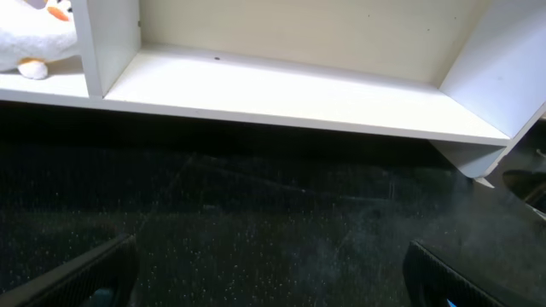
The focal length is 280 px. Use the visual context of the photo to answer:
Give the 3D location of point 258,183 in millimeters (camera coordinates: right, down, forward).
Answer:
(-16, 35, 355)

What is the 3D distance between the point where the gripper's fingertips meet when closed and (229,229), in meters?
0.199

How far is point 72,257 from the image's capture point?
0.768 feet

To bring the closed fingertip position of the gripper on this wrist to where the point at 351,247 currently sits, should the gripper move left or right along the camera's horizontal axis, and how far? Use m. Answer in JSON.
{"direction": "right", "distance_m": 0.086}

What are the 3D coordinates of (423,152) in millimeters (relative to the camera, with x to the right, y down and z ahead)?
(279, -7, 510)

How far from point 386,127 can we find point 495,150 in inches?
8.40

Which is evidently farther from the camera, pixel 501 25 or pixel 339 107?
pixel 501 25

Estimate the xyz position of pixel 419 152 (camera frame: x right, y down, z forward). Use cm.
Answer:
(26.9, -0.7, 50.7)

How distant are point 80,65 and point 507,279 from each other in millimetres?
538

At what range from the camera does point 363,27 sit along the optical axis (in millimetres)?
469

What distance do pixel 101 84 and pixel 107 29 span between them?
6.0cm

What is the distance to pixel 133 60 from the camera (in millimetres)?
362

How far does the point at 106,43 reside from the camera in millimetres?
277

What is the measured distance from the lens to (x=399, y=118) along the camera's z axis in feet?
1.238

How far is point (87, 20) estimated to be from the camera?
241 mm

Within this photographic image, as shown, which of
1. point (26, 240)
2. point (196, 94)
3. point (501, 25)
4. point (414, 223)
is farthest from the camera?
point (501, 25)

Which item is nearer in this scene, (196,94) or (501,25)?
(196,94)

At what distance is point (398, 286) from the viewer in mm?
272

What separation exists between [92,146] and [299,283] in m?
0.299

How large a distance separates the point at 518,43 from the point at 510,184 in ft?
0.742

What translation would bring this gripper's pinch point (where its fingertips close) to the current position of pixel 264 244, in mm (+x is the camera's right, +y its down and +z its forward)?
(-8, 59, 183)

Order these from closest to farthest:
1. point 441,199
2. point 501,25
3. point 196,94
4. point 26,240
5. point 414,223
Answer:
point 26,240 → point 196,94 → point 414,223 → point 441,199 → point 501,25

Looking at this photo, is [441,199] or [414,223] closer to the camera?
[414,223]

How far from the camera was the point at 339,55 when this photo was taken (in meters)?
0.491

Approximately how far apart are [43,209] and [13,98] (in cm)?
10.9

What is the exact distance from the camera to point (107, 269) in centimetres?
7.9

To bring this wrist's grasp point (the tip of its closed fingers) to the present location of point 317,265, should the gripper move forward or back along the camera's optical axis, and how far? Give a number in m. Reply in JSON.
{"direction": "forward", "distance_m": 0.175}
